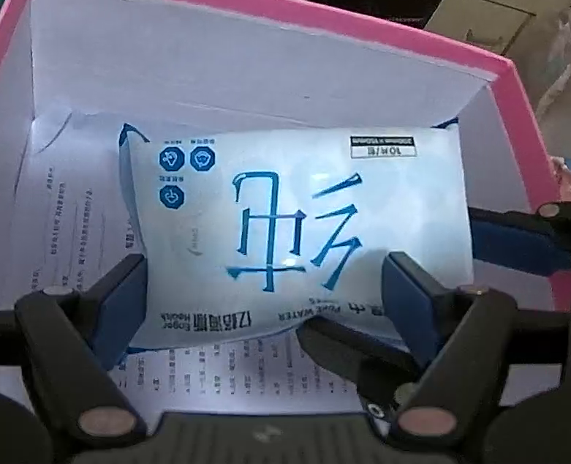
> I need to know: is the surface at (170, 424) over 10 cm from the camera? Return a boolean.
false
> I need to know: is the surface at (128, 330) over 24 cm from the camera? Return a boolean.
false
> I need to know: is the surface at (120, 229) over 15 cm from the camera? Return a boolean.
true
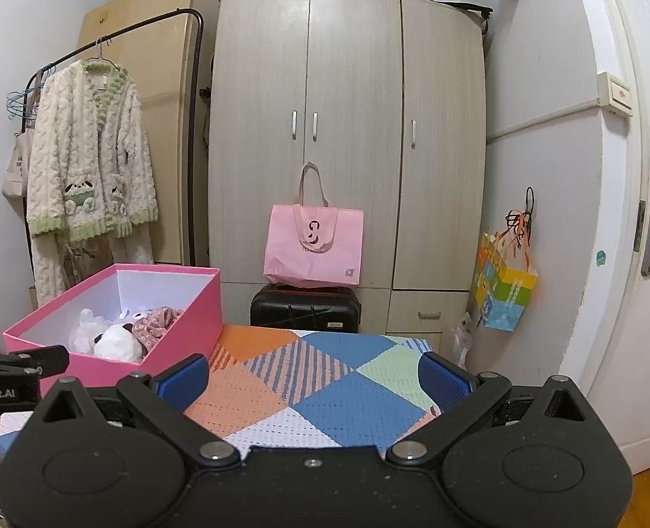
> I need to know: is the surface at (284, 501) over 2 cm from the camera? Return a boolean.
true
> I need to know: is the surface at (89, 293) over 83 cm from the camera? Return a boolean.
false
> I need to know: is the surface at (139, 391) over 17 cm from the camera? Return a boolean.
false
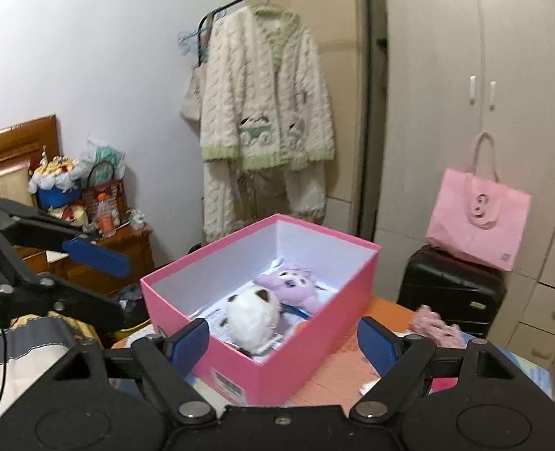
> I need to know: is the surface at (293, 303) over 100 cm from the camera? Return a boolean.
false
> I need to know: is the surface at (325, 136) over 81 cm from the camera? Return a boolean.
true
> I need to know: is the surface at (59, 413) over 9 cm from the camera? Return a boolean.
false
